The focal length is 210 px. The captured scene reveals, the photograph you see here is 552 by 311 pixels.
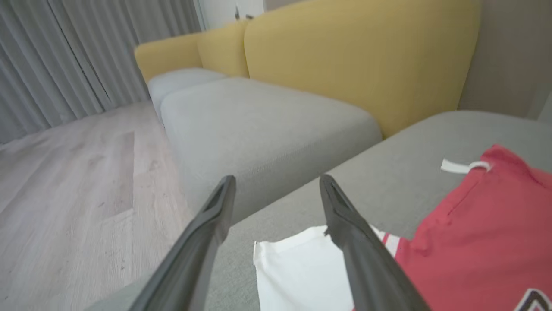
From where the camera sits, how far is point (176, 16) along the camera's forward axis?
8.874 ft

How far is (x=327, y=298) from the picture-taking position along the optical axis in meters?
0.179

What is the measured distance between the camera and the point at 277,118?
607 mm

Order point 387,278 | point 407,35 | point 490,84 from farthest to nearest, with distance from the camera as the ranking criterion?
point 490,84, point 407,35, point 387,278

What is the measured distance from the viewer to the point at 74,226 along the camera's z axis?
0.883 metres

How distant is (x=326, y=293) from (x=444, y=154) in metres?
0.310

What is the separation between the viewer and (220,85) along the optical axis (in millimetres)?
1109

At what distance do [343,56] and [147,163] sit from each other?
4.027 feet

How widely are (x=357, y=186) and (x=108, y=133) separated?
2.297m

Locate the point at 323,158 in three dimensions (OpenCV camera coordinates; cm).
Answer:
(11.9, -1.7, 53.1)

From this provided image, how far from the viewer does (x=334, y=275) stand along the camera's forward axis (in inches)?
7.60

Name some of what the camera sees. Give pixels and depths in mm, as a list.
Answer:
- yellow backrest (345, 56): 694 mm
- pale wood floor (65, 194): 1111 mm

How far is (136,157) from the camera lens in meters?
1.371

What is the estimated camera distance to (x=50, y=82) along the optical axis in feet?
7.616

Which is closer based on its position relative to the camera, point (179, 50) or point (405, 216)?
point (405, 216)

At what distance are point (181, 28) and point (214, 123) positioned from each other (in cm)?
296.9

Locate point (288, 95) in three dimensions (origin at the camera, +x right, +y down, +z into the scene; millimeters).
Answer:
(44, -261, 792)

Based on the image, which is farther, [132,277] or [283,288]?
[132,277]
